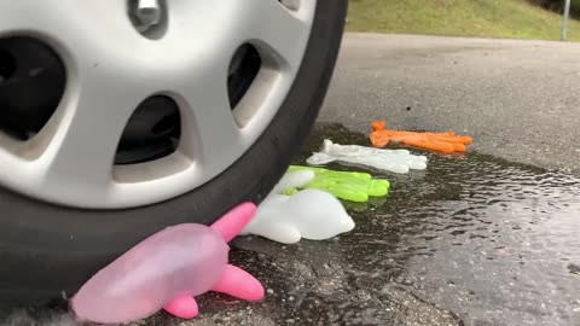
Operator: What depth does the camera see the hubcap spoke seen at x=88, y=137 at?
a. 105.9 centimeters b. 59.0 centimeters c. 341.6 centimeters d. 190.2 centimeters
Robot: a. 105.9 centimeters
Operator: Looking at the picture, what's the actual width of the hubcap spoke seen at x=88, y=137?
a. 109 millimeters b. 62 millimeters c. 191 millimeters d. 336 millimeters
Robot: b. 62 millimeters
